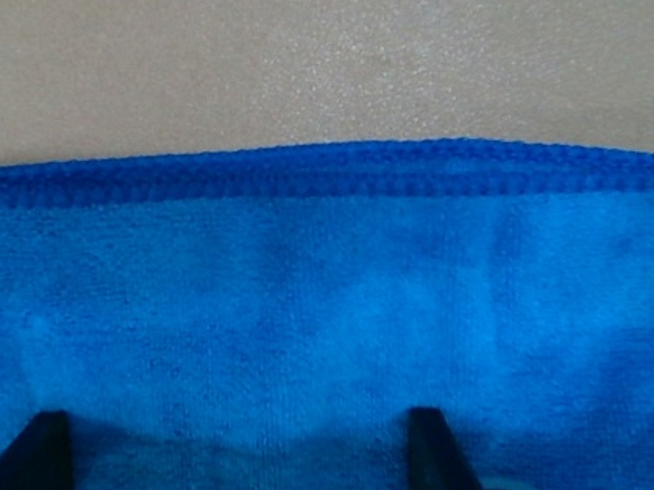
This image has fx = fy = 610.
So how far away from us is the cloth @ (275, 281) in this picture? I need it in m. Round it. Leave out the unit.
0.14

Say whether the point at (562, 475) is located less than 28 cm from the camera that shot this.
Yes

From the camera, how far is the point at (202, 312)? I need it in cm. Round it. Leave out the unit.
14

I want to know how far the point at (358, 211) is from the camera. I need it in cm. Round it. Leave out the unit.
14

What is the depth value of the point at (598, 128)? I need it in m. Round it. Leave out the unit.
0.14

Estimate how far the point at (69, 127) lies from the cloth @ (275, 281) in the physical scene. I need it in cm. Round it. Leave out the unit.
6

